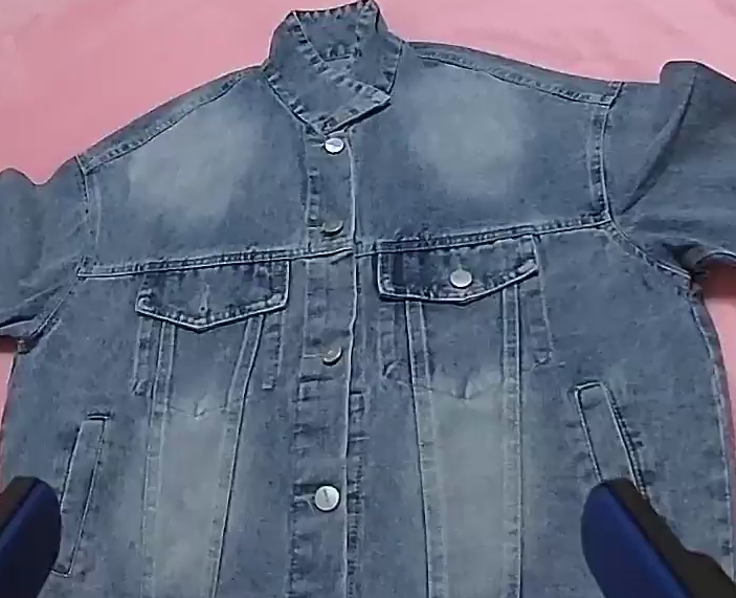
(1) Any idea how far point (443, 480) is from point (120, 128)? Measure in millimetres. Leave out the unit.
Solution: 480
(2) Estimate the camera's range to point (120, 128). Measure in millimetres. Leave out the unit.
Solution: 620
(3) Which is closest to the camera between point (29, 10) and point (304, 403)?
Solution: point (304, 403)
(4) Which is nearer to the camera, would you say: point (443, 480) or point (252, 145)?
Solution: point (443, 480)
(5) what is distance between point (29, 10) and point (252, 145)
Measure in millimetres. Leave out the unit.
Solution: 594
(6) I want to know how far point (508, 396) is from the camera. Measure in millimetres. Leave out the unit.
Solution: 409
